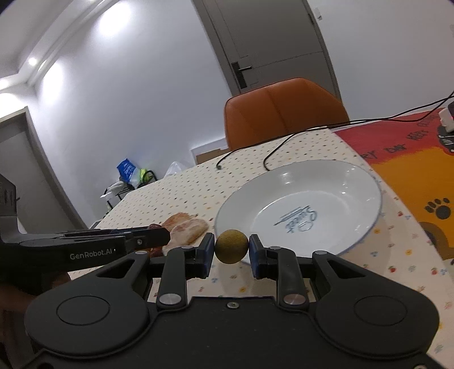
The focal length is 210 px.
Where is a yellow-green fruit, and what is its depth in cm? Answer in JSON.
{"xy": [232, 245], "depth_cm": 12.5}
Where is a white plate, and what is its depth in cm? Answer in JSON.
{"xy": [308, 206], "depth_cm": 27.8}
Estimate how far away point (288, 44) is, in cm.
138.0
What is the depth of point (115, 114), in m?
1.783
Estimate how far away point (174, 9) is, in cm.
129.1
